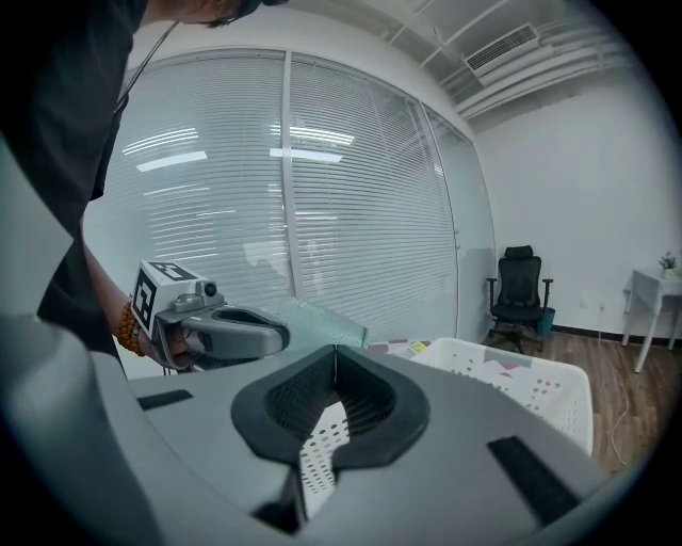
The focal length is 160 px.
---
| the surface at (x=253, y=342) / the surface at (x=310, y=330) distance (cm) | 5.5 |
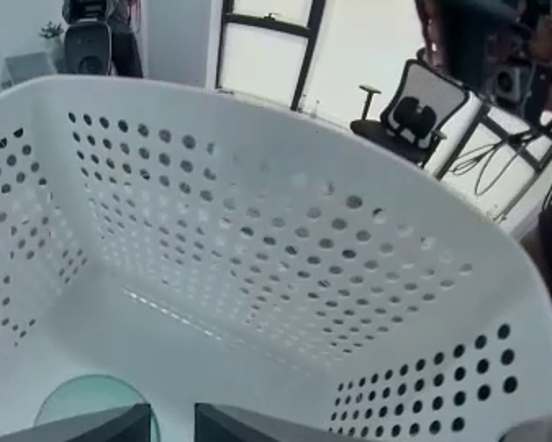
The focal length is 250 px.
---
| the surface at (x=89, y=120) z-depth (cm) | 15.5 |
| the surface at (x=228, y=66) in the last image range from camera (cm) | 278.5 |
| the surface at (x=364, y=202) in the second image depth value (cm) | 15.9 |
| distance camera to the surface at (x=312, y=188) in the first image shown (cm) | 58.9 |
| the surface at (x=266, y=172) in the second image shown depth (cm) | 16.0 |
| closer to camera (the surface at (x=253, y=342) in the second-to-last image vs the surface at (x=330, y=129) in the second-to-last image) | surface at (x=253, y=342) in the second-to-last image |
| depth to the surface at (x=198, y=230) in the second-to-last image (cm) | 43.3 |
